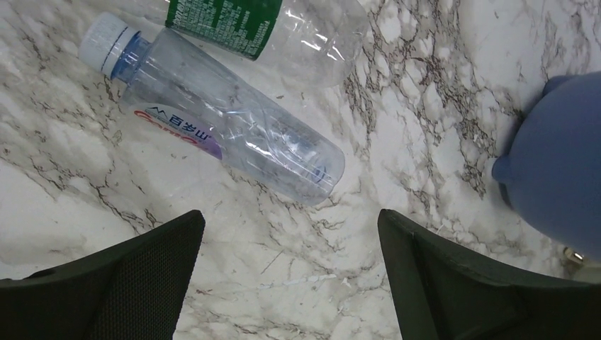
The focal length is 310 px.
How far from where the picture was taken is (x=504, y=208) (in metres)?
0.420

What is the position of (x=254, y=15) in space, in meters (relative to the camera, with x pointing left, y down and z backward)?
(0.027, -0.088, -0.169)

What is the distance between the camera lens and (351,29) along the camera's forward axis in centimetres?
25.5

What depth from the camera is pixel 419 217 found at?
1.183 feet

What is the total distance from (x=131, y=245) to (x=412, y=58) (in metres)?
0.280

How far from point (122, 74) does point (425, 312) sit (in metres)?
0.185

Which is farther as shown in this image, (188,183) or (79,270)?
(188,183)

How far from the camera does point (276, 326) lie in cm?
33.0

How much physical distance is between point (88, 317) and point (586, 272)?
68.4 centimetres

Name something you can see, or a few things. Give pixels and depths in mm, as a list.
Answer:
- green-labelled bottle [283,25]: 230 mm
- white-capped bottle [227,127]: 197 mm

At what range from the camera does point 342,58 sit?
10.23 inches

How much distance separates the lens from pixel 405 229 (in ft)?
0.366

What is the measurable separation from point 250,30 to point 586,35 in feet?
1.415

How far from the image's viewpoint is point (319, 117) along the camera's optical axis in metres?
0.270

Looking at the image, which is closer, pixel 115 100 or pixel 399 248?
pixel 399 248

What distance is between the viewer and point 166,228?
0.111 metres

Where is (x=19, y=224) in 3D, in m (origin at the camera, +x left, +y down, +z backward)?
(0.196, 0.035, -0.210)

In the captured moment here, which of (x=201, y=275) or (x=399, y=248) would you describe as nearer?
(x=399, y=248)
